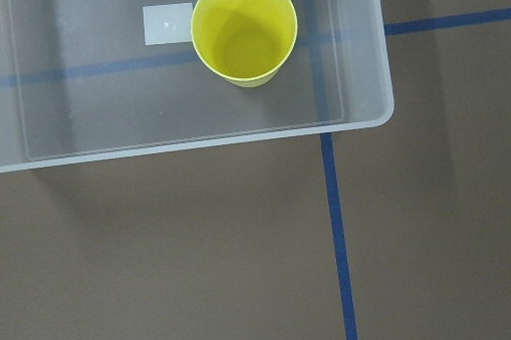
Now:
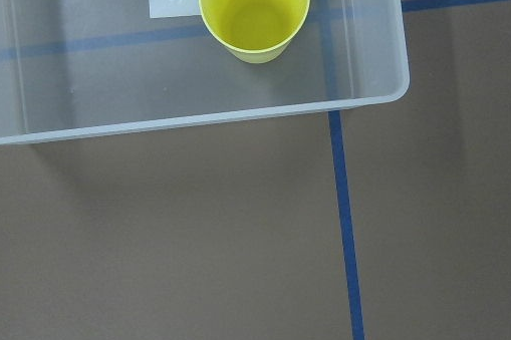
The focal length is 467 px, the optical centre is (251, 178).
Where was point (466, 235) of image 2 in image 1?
[456, 250]
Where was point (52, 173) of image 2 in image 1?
[53, 196]
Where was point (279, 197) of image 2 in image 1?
[273, 216]
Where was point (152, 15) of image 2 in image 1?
[147, 42]
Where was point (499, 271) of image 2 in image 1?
[490, 285]
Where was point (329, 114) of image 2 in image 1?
[321, 136]
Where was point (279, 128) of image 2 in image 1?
[272, 149]
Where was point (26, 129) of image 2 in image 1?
[27, 155]
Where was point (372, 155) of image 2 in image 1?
[363, 174]
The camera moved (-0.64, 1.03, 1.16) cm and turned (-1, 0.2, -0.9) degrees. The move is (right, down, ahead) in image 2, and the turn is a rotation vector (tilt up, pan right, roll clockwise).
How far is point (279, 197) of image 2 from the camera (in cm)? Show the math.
Match in image 1: (273, 216)
Lens distortion: small
Without the rotation = (273, 216) rotated by (1, -0.2, 0.9) degrees = (271, 208)
Parallax in y = 208 − 197 = 11 px
Pixels from centre = 208 − 178 = 30 px
Depth = (focal length × move down − pixels from centre × move ahead) / parallax = (467 × 1.03 − 30 × 1.16) / 11 = (481.01 − 34.8) / 11 = 446.21 / 11 = 40.6 cm
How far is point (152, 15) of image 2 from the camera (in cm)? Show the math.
Match in image 1: (147, 42)
Lens distortion: small
Without the rotation = (147, 42) rotated by (1, -0.2, 0.9) degrees = (147, 31)
Parallax in y = 31 − 15 = 16 px
Pixels from centre = 31 − 178 = -147 px
Depth = (focal length × move down − pixels from centre × move ahead) / parallax = (467 × 1.03 − (-147) × 1.16) / 16 = (481.01 − (-170.52)) / 16 = 651.53 / 16 = 40.7 cm
